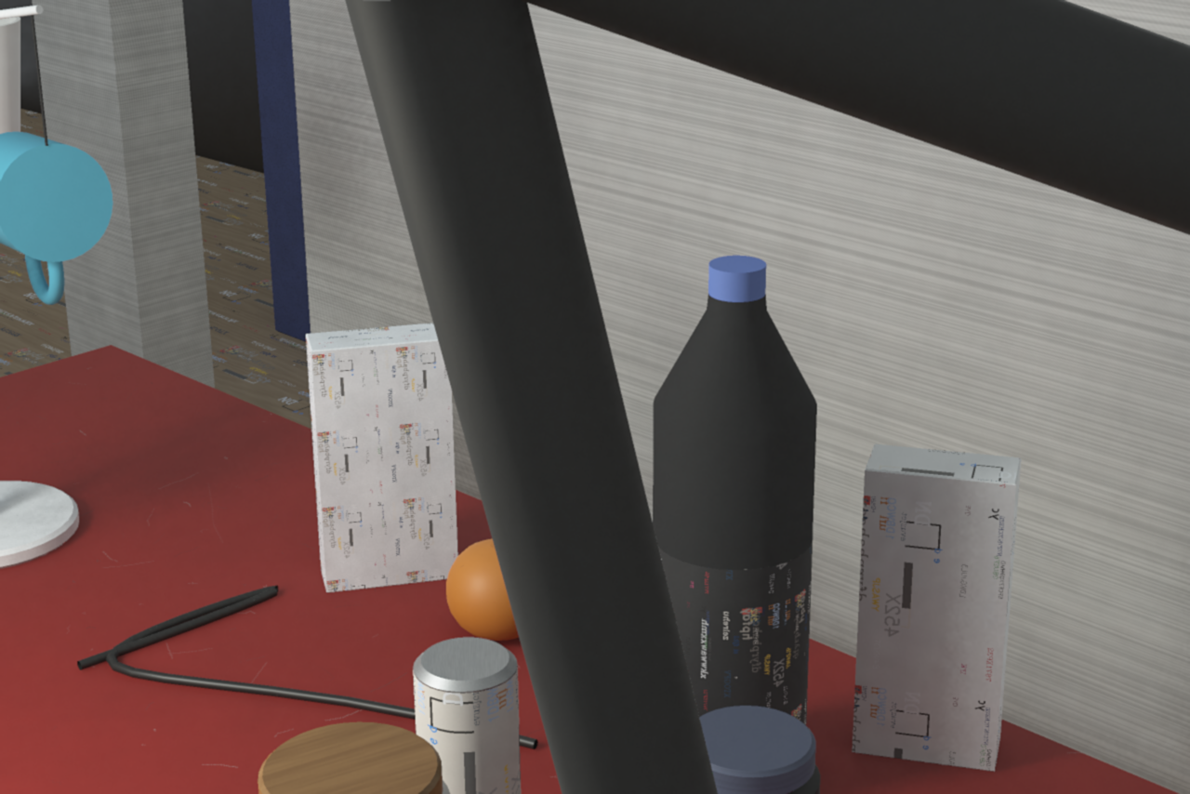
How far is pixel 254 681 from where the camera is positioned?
1.272 m

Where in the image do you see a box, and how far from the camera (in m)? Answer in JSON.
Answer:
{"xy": [934, 604], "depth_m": 1.137}

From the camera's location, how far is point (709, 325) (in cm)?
105.0

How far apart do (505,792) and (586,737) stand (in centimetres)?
40.8

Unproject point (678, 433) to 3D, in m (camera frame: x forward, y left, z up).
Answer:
(1.052, -0.044, -0.019)

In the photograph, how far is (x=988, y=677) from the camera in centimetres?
114.4

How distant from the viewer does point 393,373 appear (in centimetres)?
133.7

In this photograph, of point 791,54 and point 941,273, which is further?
point 941,273

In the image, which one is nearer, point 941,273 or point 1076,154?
point 1076,154

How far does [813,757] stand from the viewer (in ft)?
3.018

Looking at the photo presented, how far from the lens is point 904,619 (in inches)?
45.10

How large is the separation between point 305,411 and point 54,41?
0.842 meters

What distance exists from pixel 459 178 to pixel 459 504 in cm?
96.1

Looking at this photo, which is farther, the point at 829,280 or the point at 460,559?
the point at 829,280

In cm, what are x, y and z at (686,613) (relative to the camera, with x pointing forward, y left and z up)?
(108.6, -4.9, -11.7)

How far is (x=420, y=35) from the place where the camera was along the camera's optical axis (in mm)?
555

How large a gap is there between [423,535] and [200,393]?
42.7 cm

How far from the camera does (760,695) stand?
3.598ft
